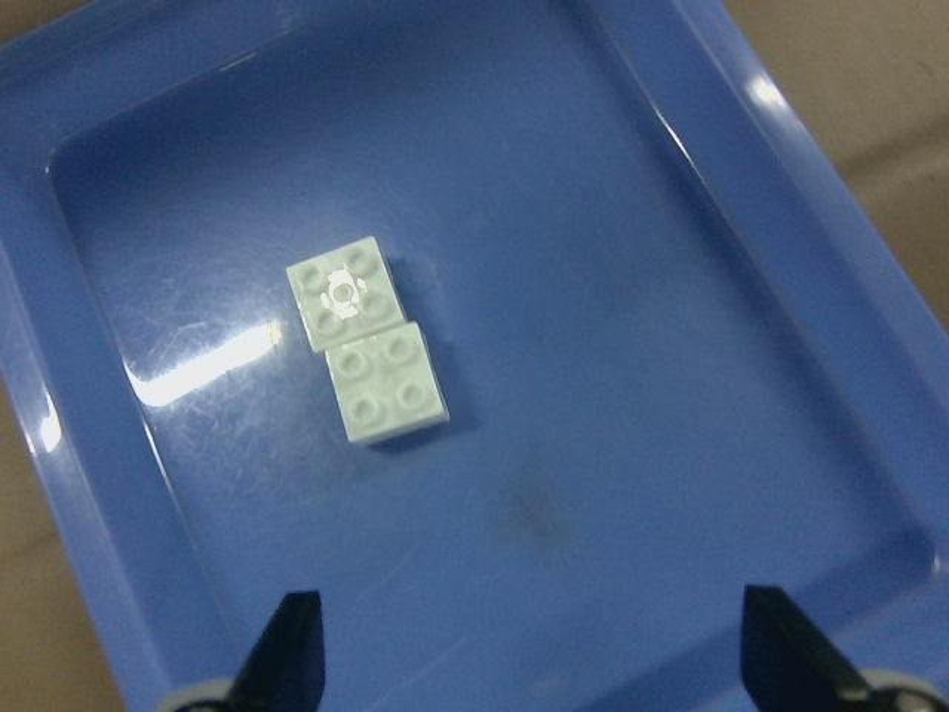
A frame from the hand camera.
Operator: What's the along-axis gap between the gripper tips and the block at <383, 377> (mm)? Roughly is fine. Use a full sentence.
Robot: Moving straight along its axis, the tool tip reaches the level of the block at <383, 377> after 69mm.
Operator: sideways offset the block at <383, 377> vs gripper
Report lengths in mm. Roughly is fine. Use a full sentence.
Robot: The horizontal offset in the image from the tool tip to the block at <383, 377> is 43mm to the left.
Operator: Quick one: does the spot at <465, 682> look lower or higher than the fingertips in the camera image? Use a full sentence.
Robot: The spot at <465, 682> is lower in the camera image.
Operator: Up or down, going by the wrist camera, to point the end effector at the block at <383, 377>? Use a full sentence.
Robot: As shown by the wrist cam, the gripper reaches the block at <383, 377> in aim by moving up.
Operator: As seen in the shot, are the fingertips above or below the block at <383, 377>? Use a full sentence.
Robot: In the shot, the fingertips are below the block at <383, 377>.
